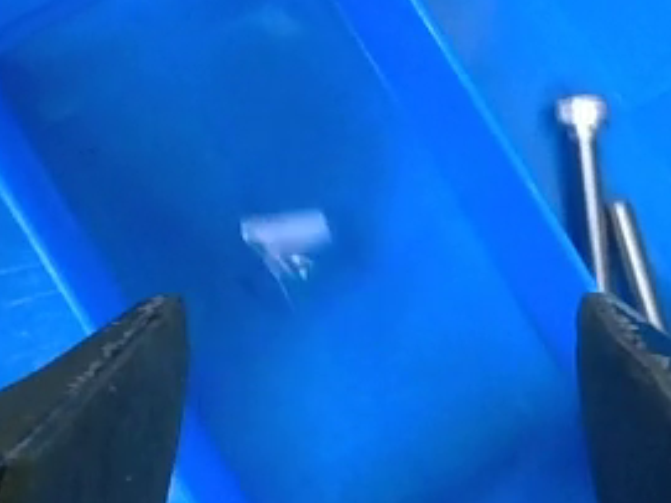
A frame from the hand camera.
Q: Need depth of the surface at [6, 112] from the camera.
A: Maybe 22.2 cm.
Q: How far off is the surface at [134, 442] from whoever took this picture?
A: 12.3 cm.
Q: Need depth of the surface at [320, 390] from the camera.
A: Estimated at 23.3 cm.
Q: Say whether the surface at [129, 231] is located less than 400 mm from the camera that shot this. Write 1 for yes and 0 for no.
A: 1
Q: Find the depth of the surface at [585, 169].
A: Somewhere near 23.4 cm.
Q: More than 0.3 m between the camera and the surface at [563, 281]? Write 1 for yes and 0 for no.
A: 0
